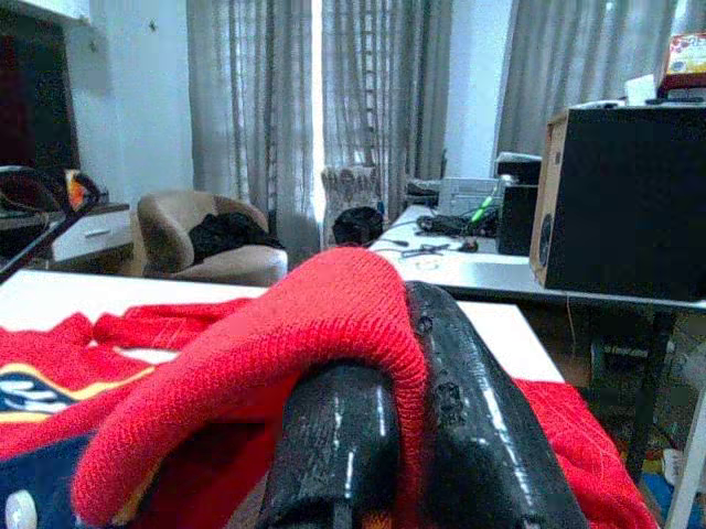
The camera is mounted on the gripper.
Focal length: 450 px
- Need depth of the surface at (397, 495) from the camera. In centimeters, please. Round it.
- Approximately 6 cm.
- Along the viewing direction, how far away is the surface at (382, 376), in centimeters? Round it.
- Close to 6 cm.
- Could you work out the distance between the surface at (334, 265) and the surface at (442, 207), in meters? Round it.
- About 1.49 m, straight-line.
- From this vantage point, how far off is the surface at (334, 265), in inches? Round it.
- I'd say 3 in.
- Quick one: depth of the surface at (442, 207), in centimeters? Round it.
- Roughly 153 cm from the viewpoint.
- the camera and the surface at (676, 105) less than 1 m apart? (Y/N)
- Y
